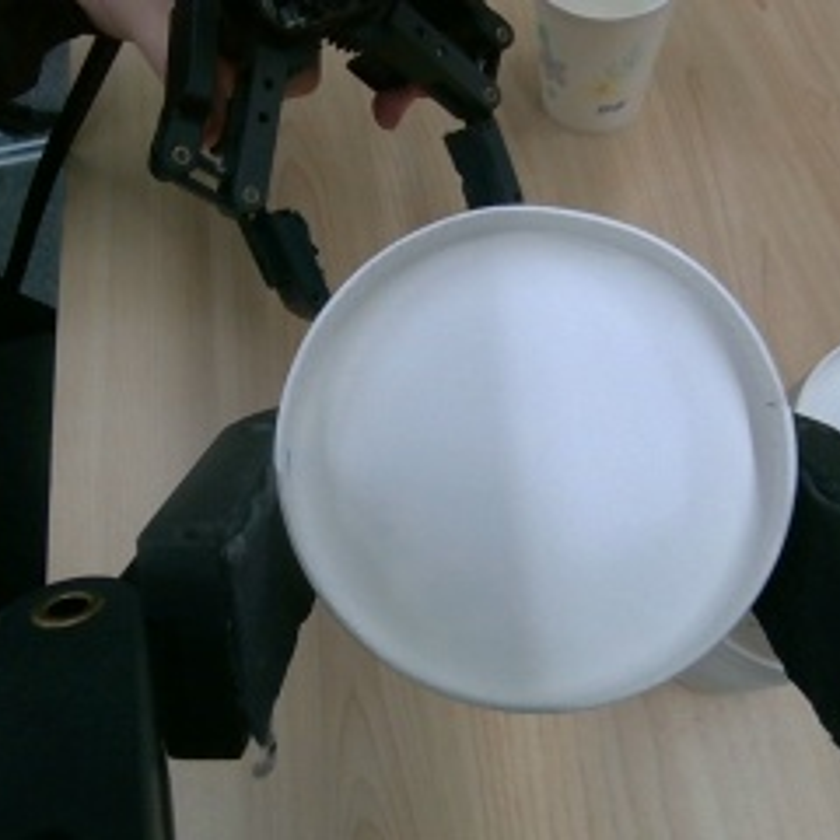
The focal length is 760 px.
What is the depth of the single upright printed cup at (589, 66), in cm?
36.0
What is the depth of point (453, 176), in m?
0.397
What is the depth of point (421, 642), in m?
0.079
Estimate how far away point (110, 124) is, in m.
0.430
